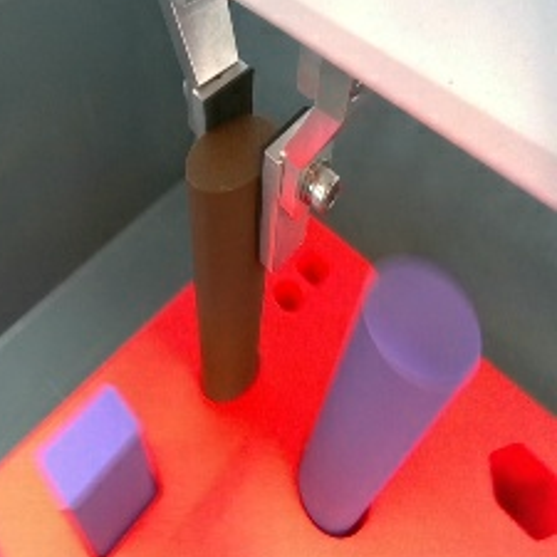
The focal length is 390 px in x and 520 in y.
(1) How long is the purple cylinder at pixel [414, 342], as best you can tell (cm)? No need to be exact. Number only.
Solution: 11
